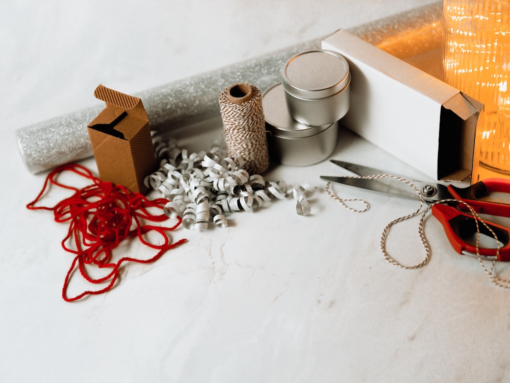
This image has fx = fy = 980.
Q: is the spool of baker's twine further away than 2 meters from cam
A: No
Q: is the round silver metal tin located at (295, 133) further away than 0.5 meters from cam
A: Yes
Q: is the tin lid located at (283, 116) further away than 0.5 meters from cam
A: Yes
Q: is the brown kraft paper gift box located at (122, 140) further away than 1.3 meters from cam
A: No
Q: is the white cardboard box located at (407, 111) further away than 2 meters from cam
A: No
